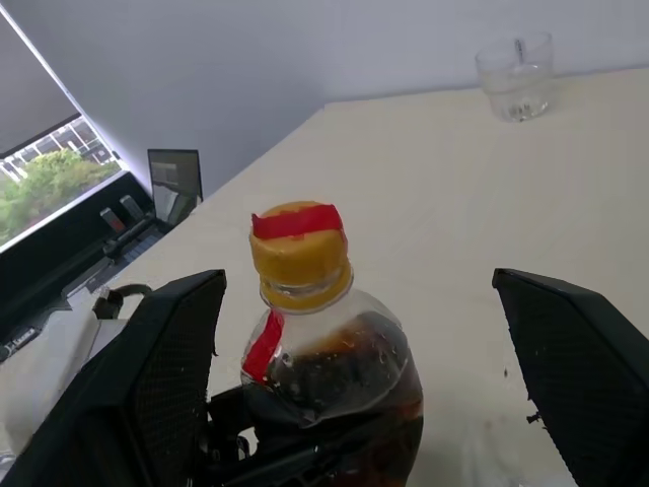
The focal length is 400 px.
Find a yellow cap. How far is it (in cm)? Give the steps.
Location: (309, 259)
Endpoints: (258, 271), (350, 268)
Apparent size = √((350 − 258)² + (271 − 268)²) = 92 px
Real size ≈ 2.5 cm
Distance from the camera = focal length × real size / apparent size = 400 × 2.5 / 92 = 10.9 cm
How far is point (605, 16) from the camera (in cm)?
42.4
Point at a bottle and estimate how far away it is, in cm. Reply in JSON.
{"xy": [328, 357], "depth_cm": 11.8}
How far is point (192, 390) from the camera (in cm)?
7.8
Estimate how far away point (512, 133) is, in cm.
45.1
